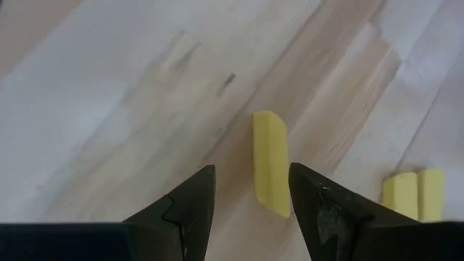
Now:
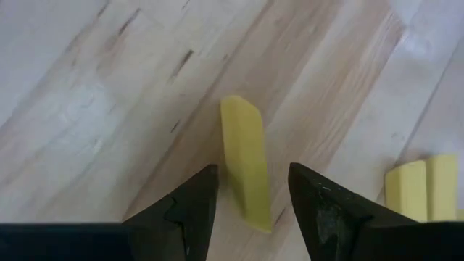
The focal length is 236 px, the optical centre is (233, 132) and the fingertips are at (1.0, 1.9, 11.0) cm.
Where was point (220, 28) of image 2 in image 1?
[255, 59]
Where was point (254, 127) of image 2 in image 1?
[278, 136]
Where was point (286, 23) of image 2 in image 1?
[304, 57]
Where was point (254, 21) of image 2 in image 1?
[280, 55]
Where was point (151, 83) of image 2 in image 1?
[202, 98]
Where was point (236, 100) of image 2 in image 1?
[267, 114]
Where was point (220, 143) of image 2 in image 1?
[251, 147]
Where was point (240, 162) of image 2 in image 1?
[267, 162]
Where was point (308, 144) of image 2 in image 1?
[319, 152]
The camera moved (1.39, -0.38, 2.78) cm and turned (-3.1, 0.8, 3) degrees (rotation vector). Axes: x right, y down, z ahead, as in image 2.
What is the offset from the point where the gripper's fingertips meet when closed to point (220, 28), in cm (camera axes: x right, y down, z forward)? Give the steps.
In image 1: (255, 59)
Lens distortion: small
With the camera's turn undone = (255, 59) rotated by (3.1, -0.8, -3) degrees = (248, 44)
Parallax in x = 248 - 220 = 28 px
Pixels from centre = 248 - 233 = 15 px
Depth = (focal length * move right - pixels from centre * move ahead) / parallax = (236 * 1.39 - 15 * 2.78) / 28 = (328.04 - 41.7) / 28 = 286.34 / 28 = 10.2 cm
Right of the camera = (x - centre x) * depth / focal length = (220 - 233) * 10.2 / 236 = -0.6 cm
Down from the camera = (y - centre y) * depth / focal length = (28 - 132) * 10.2 / 236 = -4.5 cm
From the fingertips = (right, down, depth) - fingertips = (-0.6, -4.5, 10.2) - (1.0, 1.9, 11.0) = (-1.6, -6.4, -0.8) cm
If I closed now, would that point be between the fingertips? no
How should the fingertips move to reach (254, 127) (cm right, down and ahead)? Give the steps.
In image 1: (278, 136)
Lens distortion: small
With the camera's turn undone = (278, 136) rotated by (3.1, -0.8, -3) degrees = (274, 121)
Parallax in x = 274 - 254 = 20 px
Pixels from centre = 274 - 233 = 41 px
Depth = (focal length * move right - pixels from centre * move ahead) / parallax = (236 * 1.39 - 41 * 2.78) / 20 = (328.04 - 113.98) / 20 = 214.06 / 20 = 10.7 cm
Right of the camera = (x - centre x) * depth / focal length = (254 - 233) * 10.7 / 236 = 1.0 cm
Down from the camera = (y - centre y) * depth / focal length = (127 - 132) * 10.7 / 236 = -0.2 cm
From the fingertips = (right, down, depth) - fingertips = (1.0, -0.2, 10.7) - (1.0, 1.9, 11.0) = (0.0, -2.1, -0.3) cm
If I closed now, would that point be between the fingertips? no
